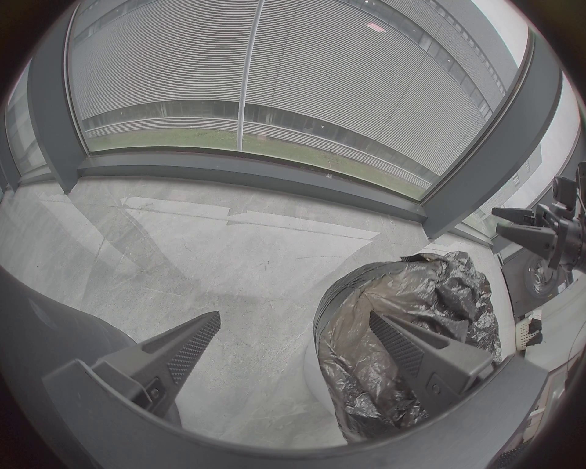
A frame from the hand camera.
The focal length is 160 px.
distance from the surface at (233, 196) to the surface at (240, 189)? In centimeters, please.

3.2 cm

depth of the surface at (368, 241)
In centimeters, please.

Approximately 42.5 cm.

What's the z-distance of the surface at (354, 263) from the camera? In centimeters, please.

It's roughly 37.4 cm from the lens.

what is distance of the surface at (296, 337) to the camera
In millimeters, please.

257 mm from the camera.

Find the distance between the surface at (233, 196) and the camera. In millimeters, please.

Looks like 385 mm.

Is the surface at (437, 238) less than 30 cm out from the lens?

no

